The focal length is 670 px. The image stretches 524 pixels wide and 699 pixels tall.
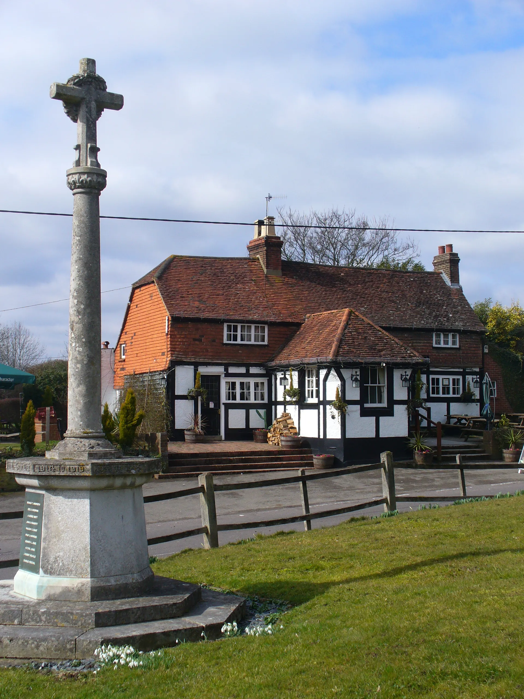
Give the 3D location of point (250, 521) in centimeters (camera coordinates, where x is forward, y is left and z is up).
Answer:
(1222, 21, -311)

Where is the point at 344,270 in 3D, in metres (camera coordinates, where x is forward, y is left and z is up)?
(32.22, -3.95, 3.78)

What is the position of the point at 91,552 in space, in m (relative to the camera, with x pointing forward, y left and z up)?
(5.82, 1.47, -1.75)

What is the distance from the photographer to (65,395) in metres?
33.4

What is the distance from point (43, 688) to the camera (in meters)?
4.51

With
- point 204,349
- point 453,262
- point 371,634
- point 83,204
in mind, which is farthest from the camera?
point 453,262

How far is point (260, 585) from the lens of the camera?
7.07m

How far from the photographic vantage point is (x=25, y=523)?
6164mm

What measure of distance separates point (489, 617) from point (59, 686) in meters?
3.23

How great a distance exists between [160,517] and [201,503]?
4494 millimetres

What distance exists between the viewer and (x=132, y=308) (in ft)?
101

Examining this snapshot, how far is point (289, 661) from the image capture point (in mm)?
4727

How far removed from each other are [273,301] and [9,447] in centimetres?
1262

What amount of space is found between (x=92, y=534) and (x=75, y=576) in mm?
387

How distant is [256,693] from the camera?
4.22 meters

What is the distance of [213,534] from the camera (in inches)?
380

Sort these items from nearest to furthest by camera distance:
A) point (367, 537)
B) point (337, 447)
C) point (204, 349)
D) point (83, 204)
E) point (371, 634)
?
point (371, 634) → point (83, 204) → point (367, 537) → point (337, 447) → point (204, 349)

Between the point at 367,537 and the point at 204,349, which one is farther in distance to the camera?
the point at 204,349

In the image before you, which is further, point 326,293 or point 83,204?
point 326,293

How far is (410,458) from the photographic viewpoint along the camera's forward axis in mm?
23453

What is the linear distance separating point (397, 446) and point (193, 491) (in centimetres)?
1501

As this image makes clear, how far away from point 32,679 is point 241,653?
1476 millimetres
